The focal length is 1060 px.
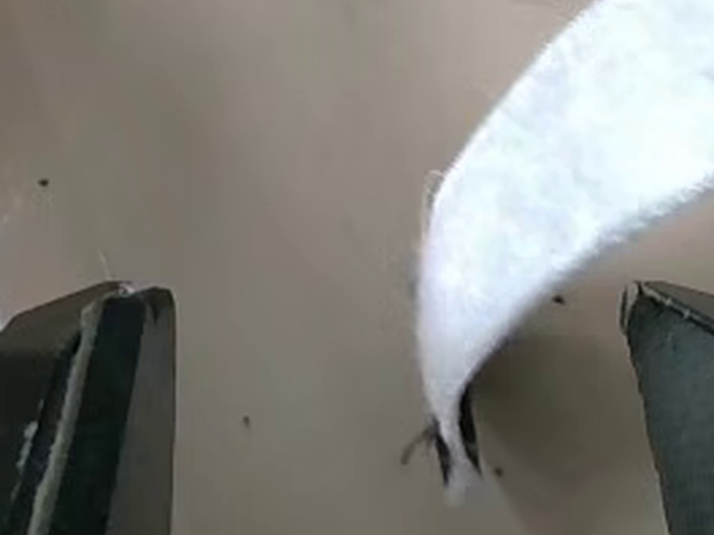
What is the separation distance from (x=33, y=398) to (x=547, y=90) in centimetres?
4.9

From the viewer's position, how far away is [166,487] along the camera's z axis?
3.37 inches

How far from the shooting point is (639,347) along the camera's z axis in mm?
106

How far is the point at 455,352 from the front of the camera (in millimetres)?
107

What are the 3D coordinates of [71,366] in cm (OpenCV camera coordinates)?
(-2.0, 0.7, 7.3)

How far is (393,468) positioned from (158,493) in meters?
0.058

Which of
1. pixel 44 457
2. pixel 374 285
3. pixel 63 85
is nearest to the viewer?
pixel 44 457

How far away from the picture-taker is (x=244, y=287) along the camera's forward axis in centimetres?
15.9

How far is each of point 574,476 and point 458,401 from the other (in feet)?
0.050

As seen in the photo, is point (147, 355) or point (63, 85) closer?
point (147, 355)

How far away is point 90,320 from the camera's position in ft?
0.259

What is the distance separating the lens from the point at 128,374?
74mm

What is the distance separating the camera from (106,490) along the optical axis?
0.213ft

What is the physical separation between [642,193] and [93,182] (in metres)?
0.124

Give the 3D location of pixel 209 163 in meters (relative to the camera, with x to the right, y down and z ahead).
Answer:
(-0.024, -0.017, 0.169)

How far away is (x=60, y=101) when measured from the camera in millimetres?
193

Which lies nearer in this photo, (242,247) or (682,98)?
(682,98)

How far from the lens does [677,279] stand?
120 millimetres

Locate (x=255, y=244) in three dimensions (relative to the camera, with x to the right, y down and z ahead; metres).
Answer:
(-0.016, -0.003, 0.160)

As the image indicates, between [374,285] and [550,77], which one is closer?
[550,77]

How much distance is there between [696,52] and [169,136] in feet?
0.377

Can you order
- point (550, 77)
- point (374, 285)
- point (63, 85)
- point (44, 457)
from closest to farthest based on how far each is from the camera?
point (44, 457)
point (550, 77)
point (374, 285)
point (63, 85)

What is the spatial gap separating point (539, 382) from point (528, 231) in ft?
0.125
